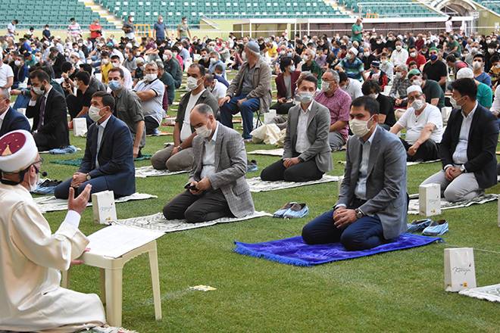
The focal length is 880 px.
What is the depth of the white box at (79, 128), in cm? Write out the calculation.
Edge pixels: (79, 117), (79, 136)
Physical size ≈ 33.0 cm
Apparent size = 136 - 117 = 19 px
Depth = focal length × physical size / apparent size = 880 × 33.0 / 19 = 1528.4 cm
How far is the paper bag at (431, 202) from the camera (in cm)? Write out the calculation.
Edge pixels: (429, 183), (430, 216)
Physical size ≈ 31.4 cm
Apparent size = √((430 - 429)² + (216 - 183)²) = 33 px
Depth = focal length × physical size / apparent size = 880 × 31.4 / 33 = 837.3 cm
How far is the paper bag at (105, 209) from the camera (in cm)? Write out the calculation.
Edge pixels: (105, 190), (105, 224)
Physical size ≈ 32.6 cm
Apparent size = 224 - 190 = 34 px
Depth = focal length × physical size / apparent size = 880 × 32.6 / 34 = 843.8 cm
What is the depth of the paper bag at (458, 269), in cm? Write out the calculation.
Edge pixels: (458, 247), (458, 291)
Physical size ≈ 29.4 cm
Apparent size = 291 - 247 = 44 px
Depth = focal length × physical size / apparent size = 880 × 29.4 / 44 = 588.0 cm
